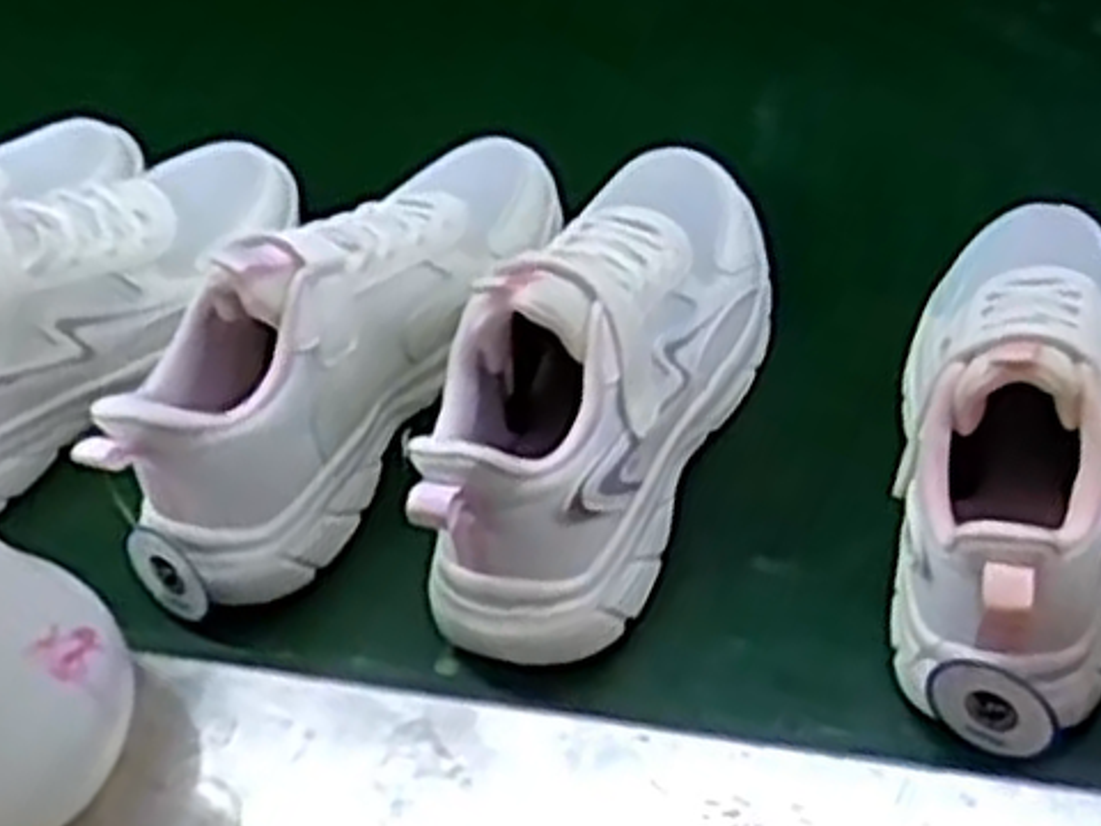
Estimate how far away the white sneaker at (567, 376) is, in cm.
64.8
